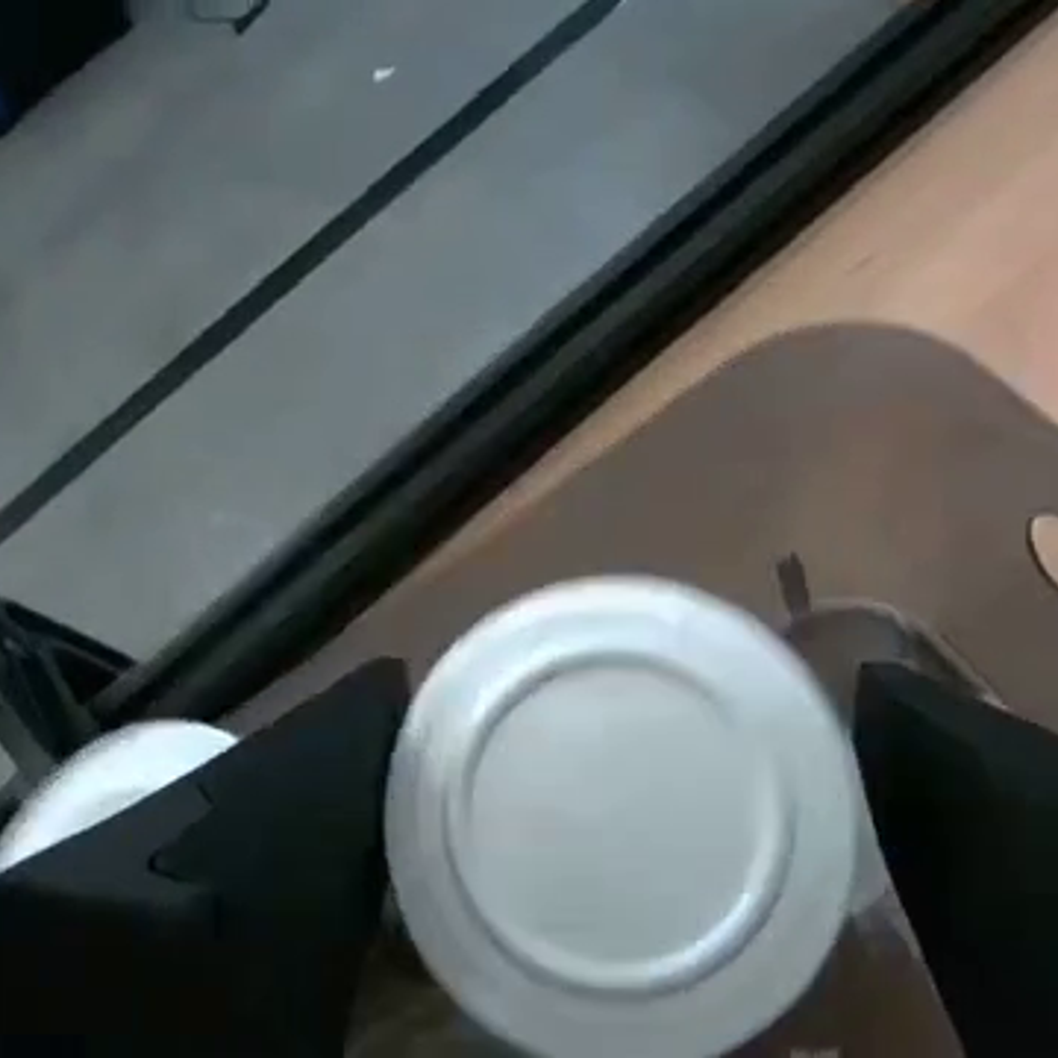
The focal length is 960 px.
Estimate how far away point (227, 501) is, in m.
1.522
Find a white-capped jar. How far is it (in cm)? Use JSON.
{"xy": [603, 794], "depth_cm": 8.7}
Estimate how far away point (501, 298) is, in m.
1.516
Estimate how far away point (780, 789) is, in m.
0.086
